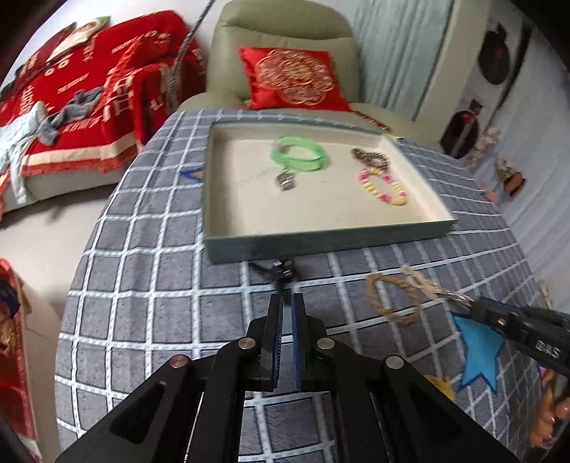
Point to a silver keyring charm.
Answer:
(285,180)

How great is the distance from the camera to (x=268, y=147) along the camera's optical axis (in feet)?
0.954

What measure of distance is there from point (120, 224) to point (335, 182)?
0.836 ft

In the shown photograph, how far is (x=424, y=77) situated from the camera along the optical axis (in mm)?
678

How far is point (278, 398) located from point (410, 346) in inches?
4.69

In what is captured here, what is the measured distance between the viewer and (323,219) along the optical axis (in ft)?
0.727

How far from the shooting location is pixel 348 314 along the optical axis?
0.167 m

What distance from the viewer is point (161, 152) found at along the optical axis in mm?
263

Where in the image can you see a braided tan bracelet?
(391,297)

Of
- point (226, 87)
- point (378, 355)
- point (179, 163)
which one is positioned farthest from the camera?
point (226, 87)

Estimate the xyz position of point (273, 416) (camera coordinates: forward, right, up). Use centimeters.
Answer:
(11.3, -0.9, -11.5)

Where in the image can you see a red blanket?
(112,58)

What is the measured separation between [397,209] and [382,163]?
10.3 cm

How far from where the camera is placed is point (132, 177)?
0.723ft

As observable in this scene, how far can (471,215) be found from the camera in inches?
12.11

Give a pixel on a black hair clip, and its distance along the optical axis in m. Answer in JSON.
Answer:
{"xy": [280, 272], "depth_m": 0.176}

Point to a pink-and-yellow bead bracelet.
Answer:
[382,187]

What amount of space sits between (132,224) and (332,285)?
8.07 inches

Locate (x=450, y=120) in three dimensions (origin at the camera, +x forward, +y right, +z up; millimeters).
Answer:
(870, 950, 716)

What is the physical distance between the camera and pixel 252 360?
0.070m

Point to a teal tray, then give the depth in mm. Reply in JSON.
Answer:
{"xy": [321, 242], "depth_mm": 183}

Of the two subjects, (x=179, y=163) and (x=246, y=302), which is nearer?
(x=246, y=302)

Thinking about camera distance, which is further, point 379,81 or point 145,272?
point 379,81
